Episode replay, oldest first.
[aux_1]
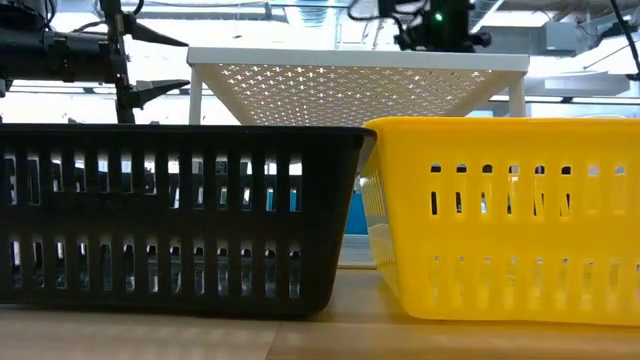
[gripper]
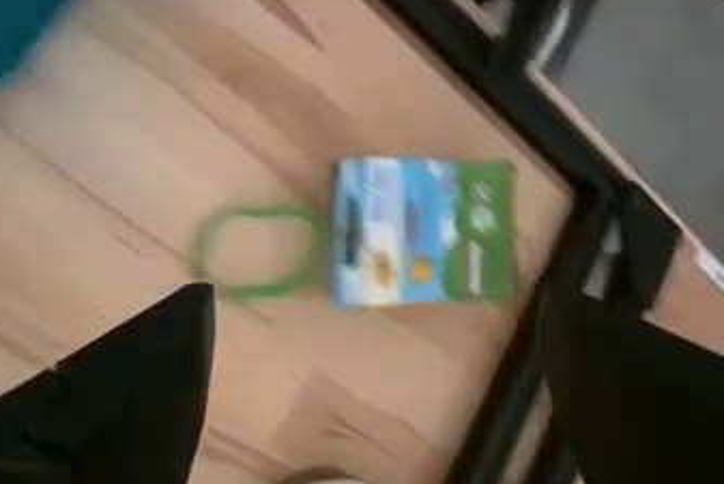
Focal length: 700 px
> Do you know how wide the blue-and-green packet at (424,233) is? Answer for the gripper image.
7.5 cm
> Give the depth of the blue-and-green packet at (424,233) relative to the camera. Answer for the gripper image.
36.5 cm
